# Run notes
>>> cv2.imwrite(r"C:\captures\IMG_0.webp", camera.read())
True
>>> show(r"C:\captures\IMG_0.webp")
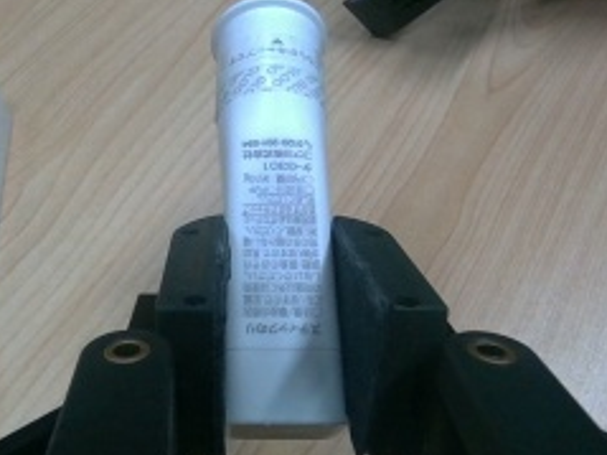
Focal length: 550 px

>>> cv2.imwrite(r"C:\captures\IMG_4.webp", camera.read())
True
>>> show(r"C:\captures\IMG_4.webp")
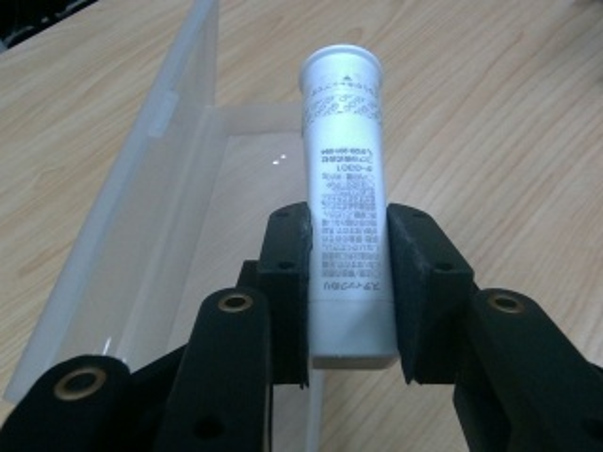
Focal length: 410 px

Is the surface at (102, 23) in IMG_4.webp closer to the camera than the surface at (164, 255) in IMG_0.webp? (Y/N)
N

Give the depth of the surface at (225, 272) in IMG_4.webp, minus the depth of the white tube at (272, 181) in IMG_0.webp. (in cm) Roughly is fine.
8 centimeters

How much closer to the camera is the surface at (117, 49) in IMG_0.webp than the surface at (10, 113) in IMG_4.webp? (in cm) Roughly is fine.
6 centimeters

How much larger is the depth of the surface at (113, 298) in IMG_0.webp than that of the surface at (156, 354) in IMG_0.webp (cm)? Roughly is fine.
10 centimeters

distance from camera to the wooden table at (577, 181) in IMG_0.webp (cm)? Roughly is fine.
21 centimeters

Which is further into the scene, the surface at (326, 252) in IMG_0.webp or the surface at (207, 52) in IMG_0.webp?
the surface at (207, 52) in IMG_0.webp

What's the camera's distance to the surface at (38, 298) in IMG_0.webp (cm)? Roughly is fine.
17 centimeters

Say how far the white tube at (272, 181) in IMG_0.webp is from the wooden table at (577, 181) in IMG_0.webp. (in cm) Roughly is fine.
14 centimeters

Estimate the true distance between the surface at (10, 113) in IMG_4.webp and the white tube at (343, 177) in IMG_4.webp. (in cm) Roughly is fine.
30 centimeters

